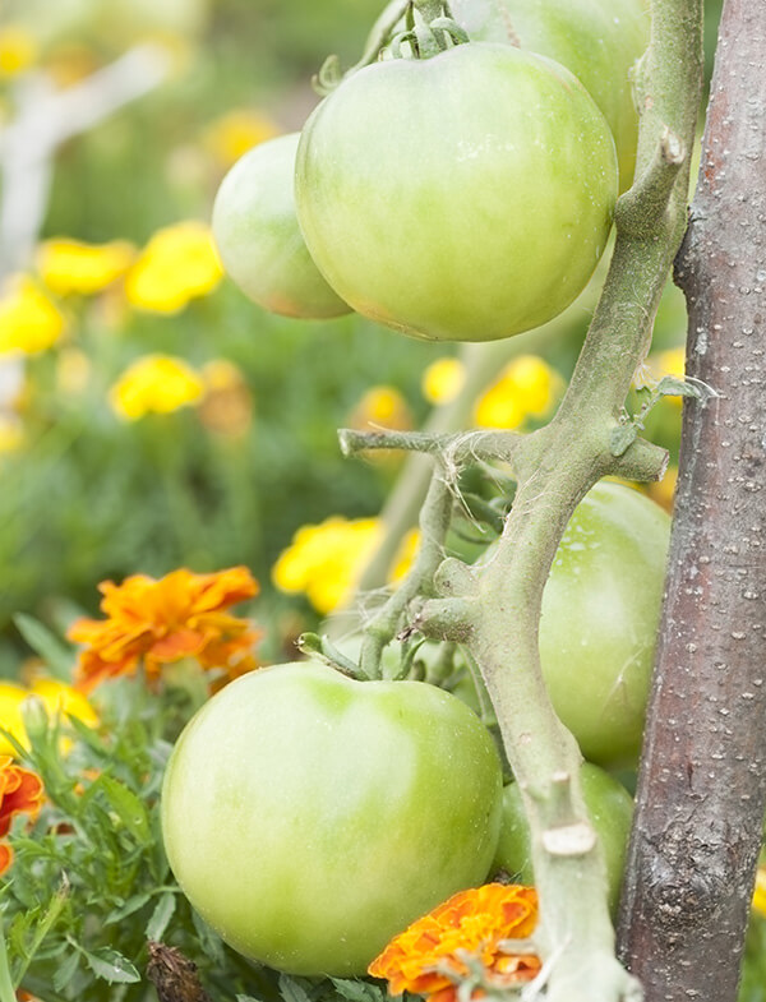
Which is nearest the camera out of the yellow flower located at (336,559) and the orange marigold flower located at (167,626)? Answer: The orange marigold flower, it seems.
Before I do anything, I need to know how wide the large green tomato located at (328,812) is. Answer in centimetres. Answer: 7.0 centimetres wide.
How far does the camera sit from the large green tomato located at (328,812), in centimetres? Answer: It's about 42.0 centimetres away.
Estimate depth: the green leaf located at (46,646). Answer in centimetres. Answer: Close to 61.6 centimetres.
